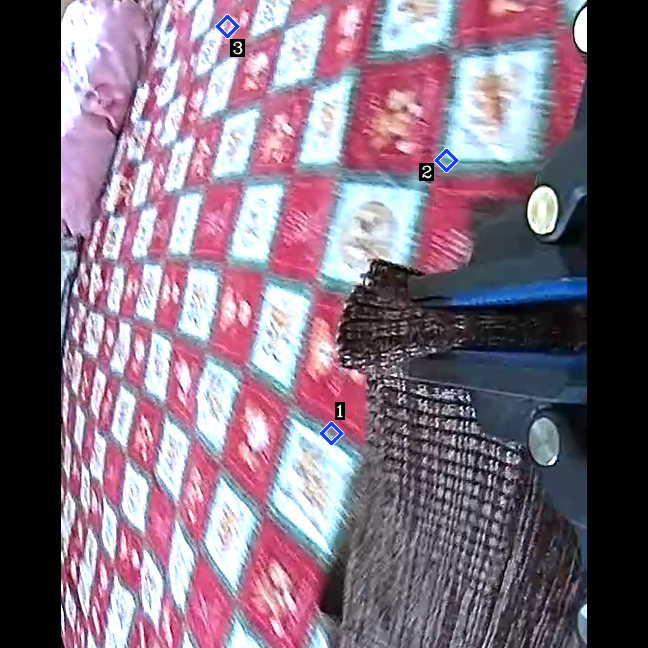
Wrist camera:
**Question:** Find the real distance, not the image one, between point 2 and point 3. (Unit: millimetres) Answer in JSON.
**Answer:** {"estimate_mm": 535}

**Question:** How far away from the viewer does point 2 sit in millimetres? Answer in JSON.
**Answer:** {"estimate_mm": 373}

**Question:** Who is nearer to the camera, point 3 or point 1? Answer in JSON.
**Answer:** {"estimate": "point 1"}

